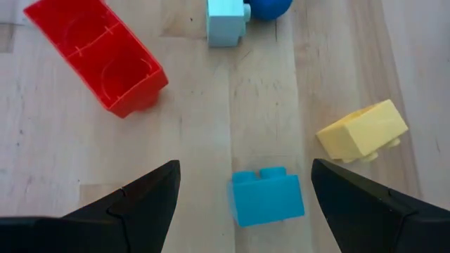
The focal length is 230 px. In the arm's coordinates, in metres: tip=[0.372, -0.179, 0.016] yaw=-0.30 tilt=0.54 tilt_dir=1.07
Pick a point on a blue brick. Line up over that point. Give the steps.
Blue brick: pixel (264, 197)
Where the gripper would land: (244, 168)
Gap right in the picture ≈ 0.007 m
Gap up in the picture ≈ -0.013 m
Picture right, in the arm's axes = (cos(yaw), sin(yaw)) = (cos(-0.30), sin(-0.30)) = (0.955, -0.296)
Picture up, in the arm's axes = (-sin(yaw), cos(yaw)) = (0.296, 0.955)
Move = gap right × picture right + gap up × picture up = 0.007 × (0.955, -0.296) + (-0.013) × (0.296, 0.955) = (0.003, -0.014) m
New position = tip + move = (0.372, -0.179) + (0.003, -0.014) = (0.375, -0.193) m
Length of the move = √(0.003² + (-0.014)²) = 0.014 m
Lined up before the move (within 0.02 m)? 0.014 < 0.02, so yes
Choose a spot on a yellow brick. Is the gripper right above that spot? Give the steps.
Yellow brick: pixel (352, 138)
Where the gripper would land: (244, 168)
Gap right in the picture ≈ 0.054 m
Gap up in the picture ≈ 0.015 m
Picture right, in the arm's axes = (cos(yaw), sin(yaw)) = (cos(-0.30), sin(-0.30)) = (0.955, -0.296)
Picture up, in the arm's axes = (-sin(yaw), cos(yaw)) = (0.296, 0.955)
Move = gap right × picture right + gap up × picture up = 0.054 × (0.955, -0.296) + 0.015 × (0.296, 0.955) = (0.056, -0.002) m
New position = tip + move = (0.372, -0.179) + (0.056, -0.002) = (0.428, -0.181) m
Length of the move = √(0.056² + (-0.002)²) = 0.056 m
Lined up (within 0.02 m)? 0.056 ≥ 0.02, so no
